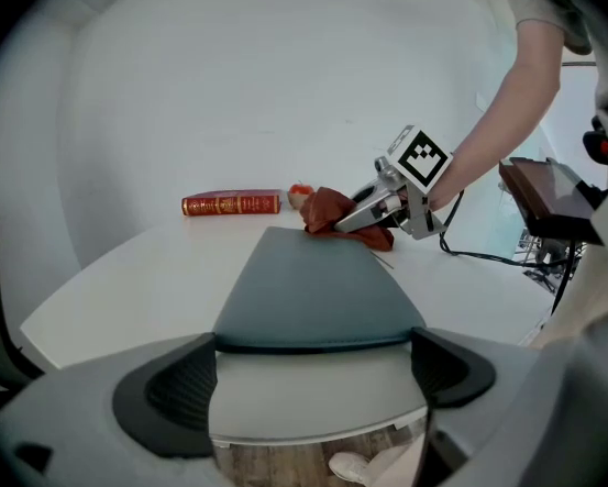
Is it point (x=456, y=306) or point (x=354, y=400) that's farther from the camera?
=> Point (x=456, y=306).
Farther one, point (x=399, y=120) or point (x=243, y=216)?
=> Point (x=399, y=120).
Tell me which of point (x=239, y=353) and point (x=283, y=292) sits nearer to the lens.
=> Point (x=239, y=353).
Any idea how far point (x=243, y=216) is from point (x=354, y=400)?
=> 438 mm.
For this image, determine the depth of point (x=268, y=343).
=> 100 mm.
